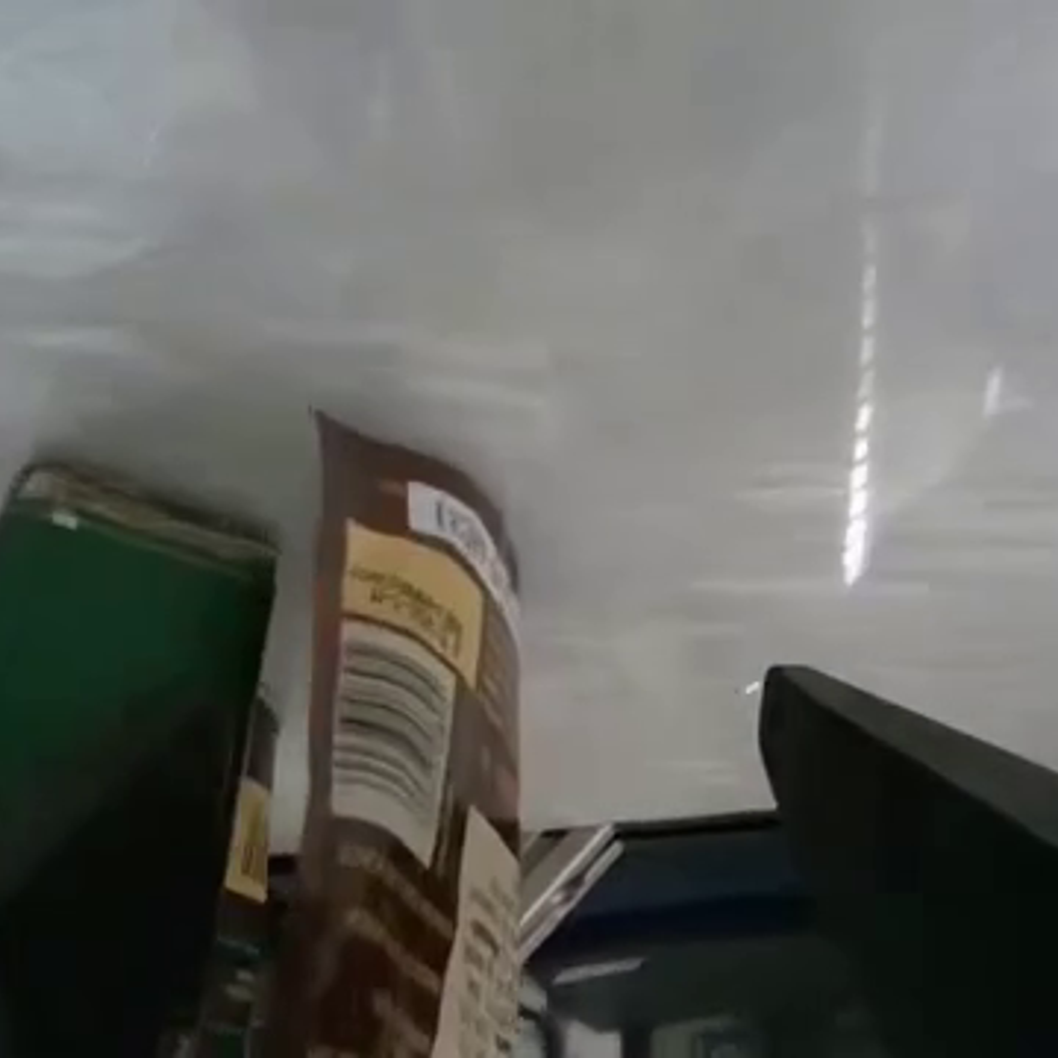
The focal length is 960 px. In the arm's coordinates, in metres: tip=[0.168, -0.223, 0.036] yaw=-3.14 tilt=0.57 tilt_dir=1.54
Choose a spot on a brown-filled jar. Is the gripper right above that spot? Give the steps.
Brown-filled jar: at (407, 768)
Where the gripper would land: (491, 398)
Error right in the picture ~ -0.011 m
Error up in the picture ~ -0.001 m
Picture right, in the arm's axes = (cos(yaw), sin(yaw)) = (cos(-3.14), sin(-3.14)) = (-1.000, -0.002)
Picture up, in the arm's axes = (-sin(yaw), cos(yaw)) = (0.002, -1.000)
Move = error right * picture right + error up * picture up = -0.011 * (-1.000, -0.002) + (-0.001) * (0.002, -1.000) = (0.011, 0.001) m
Goal = tip + move = (0.168, -0.223) + (0.011, 0.001) = (0.179, -0.222) m
Length of the move = sqrt(0.011**2 + 0.001**2) = 0.011 m
Lined up (within 0.02 m)? 0.011 < 0.02, so yes
